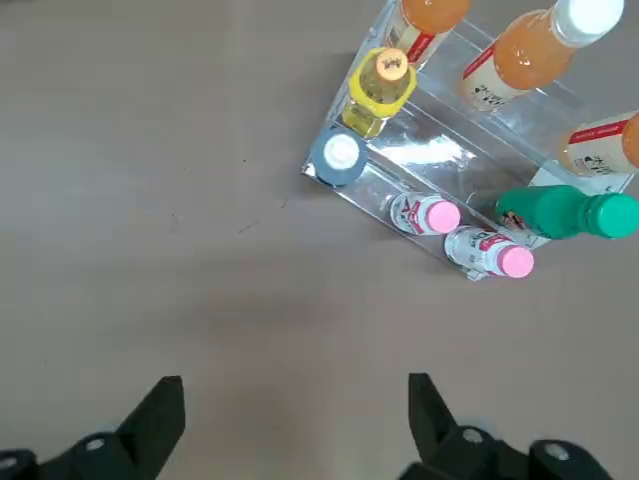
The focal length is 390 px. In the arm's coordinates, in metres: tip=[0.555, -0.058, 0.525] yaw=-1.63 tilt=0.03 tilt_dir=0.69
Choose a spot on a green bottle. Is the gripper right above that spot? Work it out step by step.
Green bottle: pixel (557, 212)
Spot straight below the gripper: (322, 244)
Offset right in the image ≈ 0.270 m
Offset up in the image ≈ 0.057 m
Image right, in the arm's axes = (cos(yaw), sin(yaw)) = (cos(-1.63), sin(-1.63)) = (-0.059, -0.998)
Image up, in the arm's axes = (-sin(yaw), cos(yaw)) = (0.998, -0.059)
Move = offset right * image right + offset up * image up = 0.270 * (-0.059, -0.998) + 0.057 * (0.998, -0.059) = (0.041, -0.273) m
Target = tip + move = (0.555, -0.058) + (0.041, -0.273) = (0.596, -0.331) m
Length of the move = sqrt(0.041^2 + (-0.273)^2) = 0.276 m
Lined up (within 0.02 m)? 0.276 >= 0.02, so no
